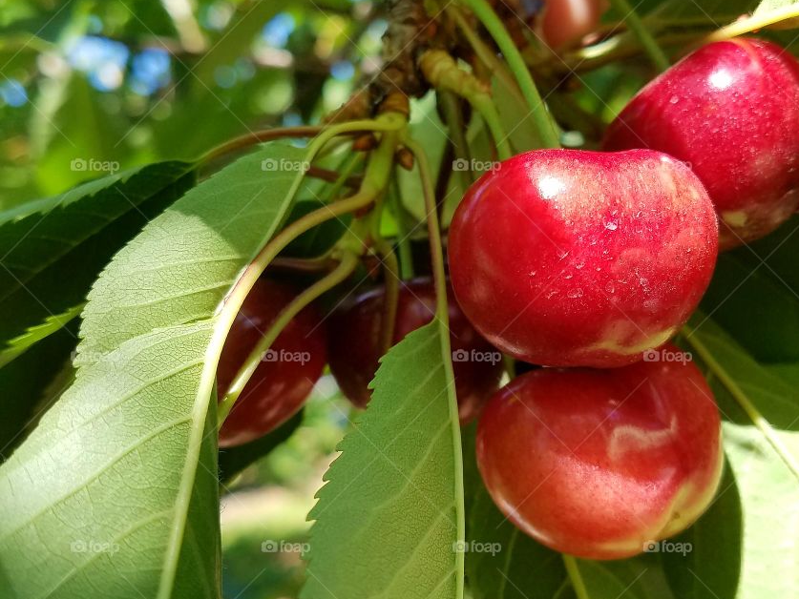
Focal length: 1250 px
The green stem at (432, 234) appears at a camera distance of 13.2 centimetres.
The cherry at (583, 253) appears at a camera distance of 11.2 centimetres.
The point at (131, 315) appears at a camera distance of 11.3 centimetres.
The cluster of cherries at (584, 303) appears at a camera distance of 11.3 centimetres.
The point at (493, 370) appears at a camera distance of 14.3 centimetres.
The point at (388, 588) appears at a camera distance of 10.8 centimetres.
